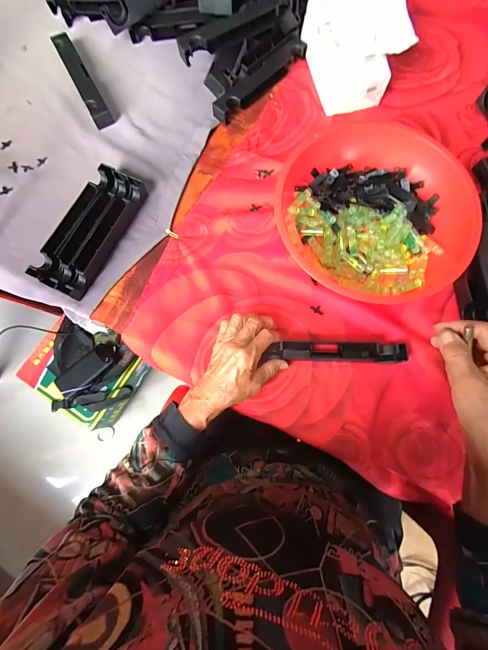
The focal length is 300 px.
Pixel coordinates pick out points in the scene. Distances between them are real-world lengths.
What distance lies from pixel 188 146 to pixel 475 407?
520 mm

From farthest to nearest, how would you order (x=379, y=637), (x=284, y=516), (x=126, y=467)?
1. (x=126, y=467)
2. (x=284, y=516)
3. (x=379, y=637)

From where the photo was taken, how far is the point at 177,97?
508 millimetres

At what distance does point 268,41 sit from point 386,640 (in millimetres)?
766

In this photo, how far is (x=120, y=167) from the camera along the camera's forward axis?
18.59 inches

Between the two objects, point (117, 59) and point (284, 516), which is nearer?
point (284, 516)

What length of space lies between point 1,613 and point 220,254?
0.413 meters

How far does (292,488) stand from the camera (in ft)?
1.105

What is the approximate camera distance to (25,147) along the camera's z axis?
1.629 ft

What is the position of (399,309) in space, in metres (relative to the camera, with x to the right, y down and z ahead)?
(0.217, -0.021, 0.418)

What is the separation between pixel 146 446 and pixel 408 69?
71.9cm

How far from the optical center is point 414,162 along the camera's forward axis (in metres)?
0.419

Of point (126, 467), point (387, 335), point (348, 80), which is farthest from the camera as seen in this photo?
point (348, 80)

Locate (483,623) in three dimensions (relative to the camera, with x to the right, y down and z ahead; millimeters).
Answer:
(224, 280, 280)

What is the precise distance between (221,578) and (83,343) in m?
0.809

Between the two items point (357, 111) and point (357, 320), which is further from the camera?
point (357, 111)

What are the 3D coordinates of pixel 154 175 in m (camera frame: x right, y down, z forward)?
(-0.140, -0.233, 0.468)

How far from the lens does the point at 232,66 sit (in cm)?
48.5

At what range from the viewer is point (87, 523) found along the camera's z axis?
0.990 feet

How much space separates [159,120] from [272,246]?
0.973ft

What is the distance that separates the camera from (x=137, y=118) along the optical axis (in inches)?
19.78

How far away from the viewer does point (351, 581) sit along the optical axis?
243 mm
